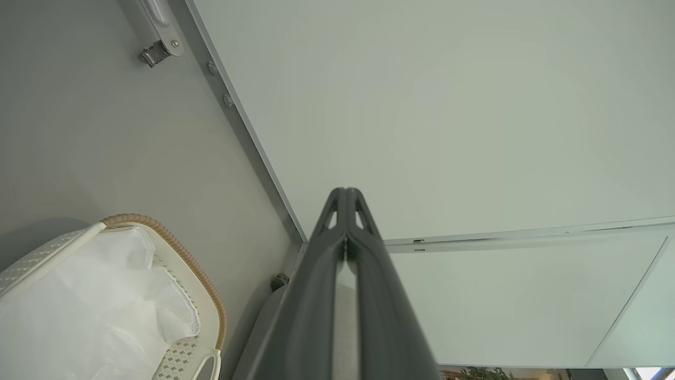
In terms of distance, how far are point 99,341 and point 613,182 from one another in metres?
1.096

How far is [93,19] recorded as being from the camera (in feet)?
1.384

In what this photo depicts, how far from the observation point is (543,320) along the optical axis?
1007mm

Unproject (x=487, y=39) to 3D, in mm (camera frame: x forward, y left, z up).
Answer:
(499, -294, 279)

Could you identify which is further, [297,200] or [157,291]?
[297,200]

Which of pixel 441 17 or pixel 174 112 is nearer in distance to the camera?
pixel 441 17

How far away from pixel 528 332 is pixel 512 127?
1.009m

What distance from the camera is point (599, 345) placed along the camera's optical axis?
105.0cm

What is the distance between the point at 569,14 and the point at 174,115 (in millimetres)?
817

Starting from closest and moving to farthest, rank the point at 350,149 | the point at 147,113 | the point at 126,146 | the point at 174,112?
1. the point at 126,146
2. the point at 147,113
3. the point at 174,112
4. the point at 350,149

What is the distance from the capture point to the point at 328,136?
2.267 ft

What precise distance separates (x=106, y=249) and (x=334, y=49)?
1.783 feet

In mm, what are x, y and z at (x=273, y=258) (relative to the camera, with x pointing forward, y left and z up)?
(874, 221, -268)

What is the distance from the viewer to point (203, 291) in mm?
427

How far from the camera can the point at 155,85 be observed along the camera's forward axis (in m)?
0.532

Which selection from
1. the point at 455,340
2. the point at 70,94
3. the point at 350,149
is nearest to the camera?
the point at 70,94

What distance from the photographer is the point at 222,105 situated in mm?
722

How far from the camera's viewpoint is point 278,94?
64.3 centimetres

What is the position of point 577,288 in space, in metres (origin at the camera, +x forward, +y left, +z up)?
(0.874, -0.850, -0.387)

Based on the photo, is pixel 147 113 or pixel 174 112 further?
pixel 174 112

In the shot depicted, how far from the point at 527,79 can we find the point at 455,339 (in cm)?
119.2

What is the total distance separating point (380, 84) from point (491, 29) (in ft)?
0.777

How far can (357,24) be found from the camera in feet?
1.731
